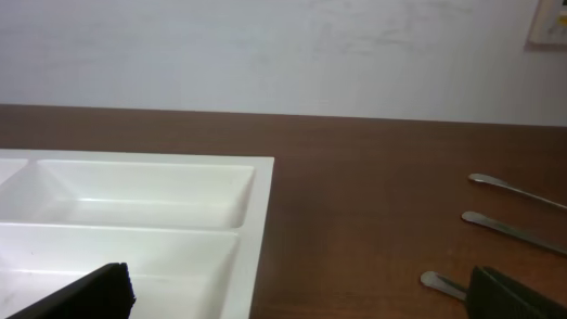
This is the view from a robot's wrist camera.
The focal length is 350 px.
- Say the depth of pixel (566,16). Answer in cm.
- 51.3 cm.
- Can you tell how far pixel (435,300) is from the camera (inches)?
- 11.4 in.
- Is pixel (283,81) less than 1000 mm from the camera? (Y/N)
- Y.
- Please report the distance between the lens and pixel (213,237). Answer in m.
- 0.289 m.
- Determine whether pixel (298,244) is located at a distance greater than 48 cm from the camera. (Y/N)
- N.
